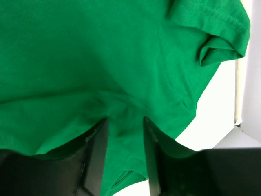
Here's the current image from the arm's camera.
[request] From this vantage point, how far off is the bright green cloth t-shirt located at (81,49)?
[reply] 12.0 cm
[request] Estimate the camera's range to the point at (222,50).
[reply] 17.6 cm
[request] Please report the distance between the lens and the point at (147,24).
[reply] 13.6 cm
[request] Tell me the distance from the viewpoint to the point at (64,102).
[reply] 13.4 cm
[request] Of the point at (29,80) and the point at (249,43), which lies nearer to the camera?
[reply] the point at (29,80)
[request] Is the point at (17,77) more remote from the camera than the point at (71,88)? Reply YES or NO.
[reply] NO
